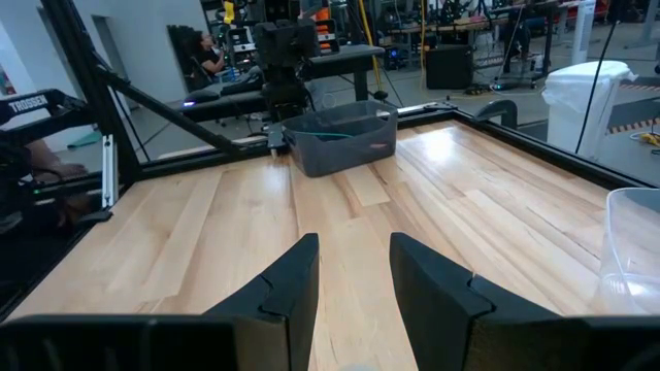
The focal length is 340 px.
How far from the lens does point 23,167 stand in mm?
698

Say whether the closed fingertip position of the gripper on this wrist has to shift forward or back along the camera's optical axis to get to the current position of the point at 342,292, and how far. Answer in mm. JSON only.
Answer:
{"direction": "forward", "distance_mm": 218}

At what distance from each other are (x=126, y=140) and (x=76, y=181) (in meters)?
0.16

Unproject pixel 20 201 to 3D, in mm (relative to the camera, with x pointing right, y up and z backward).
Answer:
(-649, -30, -697)

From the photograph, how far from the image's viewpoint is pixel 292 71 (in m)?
0.67

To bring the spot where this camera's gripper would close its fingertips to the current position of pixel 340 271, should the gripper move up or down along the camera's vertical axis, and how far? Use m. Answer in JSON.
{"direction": "down", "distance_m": 0.071}

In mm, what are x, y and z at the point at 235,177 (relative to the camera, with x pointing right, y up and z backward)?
(-181, 19, -653)

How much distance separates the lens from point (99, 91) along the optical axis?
25.07 inches

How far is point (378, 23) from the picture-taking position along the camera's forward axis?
5.56 m

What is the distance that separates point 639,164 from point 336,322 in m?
2.81

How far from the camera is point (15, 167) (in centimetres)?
68.9

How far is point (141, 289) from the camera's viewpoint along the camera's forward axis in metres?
0.38

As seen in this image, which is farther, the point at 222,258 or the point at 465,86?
the point at 465,86

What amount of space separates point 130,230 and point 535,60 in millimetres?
5671

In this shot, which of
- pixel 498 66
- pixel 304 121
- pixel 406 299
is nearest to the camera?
pixel 406 299

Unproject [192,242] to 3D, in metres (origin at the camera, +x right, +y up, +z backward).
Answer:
(-0.185, -0.075, -0.454)

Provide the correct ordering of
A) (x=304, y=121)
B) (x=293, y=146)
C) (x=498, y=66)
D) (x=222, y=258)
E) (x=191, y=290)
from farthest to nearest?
1. (x=498, y=66)
2. (x=304, y=121)
3. (x=293, y=146)
4. (x=222, y=258)
5. (x=191, y=290)

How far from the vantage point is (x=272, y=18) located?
21.96 inches

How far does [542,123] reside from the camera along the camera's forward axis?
3163 millimetres

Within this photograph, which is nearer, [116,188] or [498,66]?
[116,188]

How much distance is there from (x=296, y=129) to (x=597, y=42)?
6094mm

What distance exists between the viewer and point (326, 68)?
1.13 metres

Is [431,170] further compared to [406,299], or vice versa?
[431,170]

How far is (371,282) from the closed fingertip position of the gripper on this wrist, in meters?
0.24

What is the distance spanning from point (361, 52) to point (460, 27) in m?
4.46

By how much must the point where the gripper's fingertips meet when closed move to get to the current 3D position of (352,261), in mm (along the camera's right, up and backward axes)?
(15, -63, -259)

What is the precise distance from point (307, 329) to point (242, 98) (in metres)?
1.17
